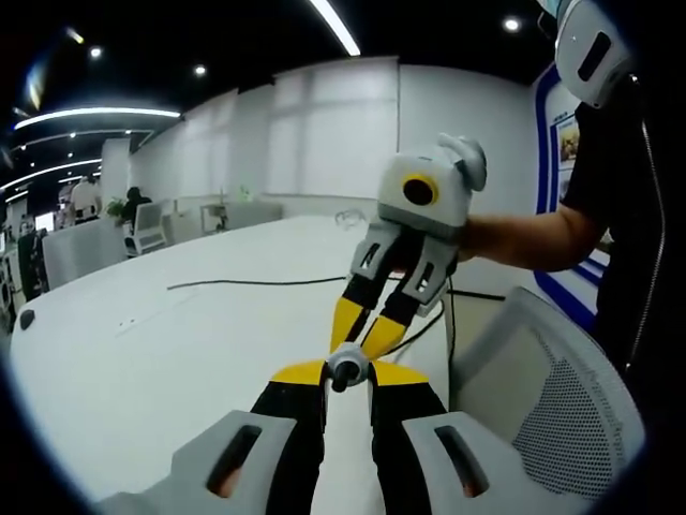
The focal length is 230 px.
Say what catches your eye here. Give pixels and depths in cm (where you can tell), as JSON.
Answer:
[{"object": "white gland", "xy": [347, 366], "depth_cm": 11.0}, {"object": "cable", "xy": [424, 329]}]

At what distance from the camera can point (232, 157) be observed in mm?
2997

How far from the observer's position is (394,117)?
221.0cm

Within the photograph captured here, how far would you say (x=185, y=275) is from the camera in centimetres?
58.8

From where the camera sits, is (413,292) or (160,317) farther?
(160,317)

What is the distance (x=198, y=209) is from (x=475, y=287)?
415.9cm

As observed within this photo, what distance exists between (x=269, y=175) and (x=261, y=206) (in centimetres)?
127.9

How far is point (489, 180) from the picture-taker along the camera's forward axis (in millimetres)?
2054

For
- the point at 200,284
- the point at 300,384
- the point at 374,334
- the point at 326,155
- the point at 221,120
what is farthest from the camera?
the point at 221,120

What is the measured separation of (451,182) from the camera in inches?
5.52

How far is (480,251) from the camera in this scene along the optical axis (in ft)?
0.824

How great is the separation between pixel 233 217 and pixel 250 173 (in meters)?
1.849

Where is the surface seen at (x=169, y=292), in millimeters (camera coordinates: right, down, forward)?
(-478, 87, 470)

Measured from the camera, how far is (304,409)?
0.066m

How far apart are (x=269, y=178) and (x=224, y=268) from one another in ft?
8.526

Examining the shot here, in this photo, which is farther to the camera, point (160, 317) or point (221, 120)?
point (221, 120)

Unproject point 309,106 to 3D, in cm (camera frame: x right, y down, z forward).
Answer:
(-49.6, -200.4, 245.4)

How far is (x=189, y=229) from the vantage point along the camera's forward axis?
292.4 cm
